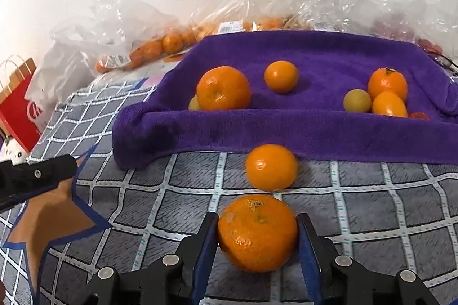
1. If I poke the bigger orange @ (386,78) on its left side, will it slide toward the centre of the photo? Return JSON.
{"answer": "no"}
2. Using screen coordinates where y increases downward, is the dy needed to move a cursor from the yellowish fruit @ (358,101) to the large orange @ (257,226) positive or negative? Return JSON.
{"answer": "positive"}
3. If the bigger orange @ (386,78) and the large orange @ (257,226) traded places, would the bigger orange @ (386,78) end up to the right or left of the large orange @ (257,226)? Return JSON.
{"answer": "left"}
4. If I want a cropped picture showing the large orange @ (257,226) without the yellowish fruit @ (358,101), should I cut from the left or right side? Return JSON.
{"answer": "right"}
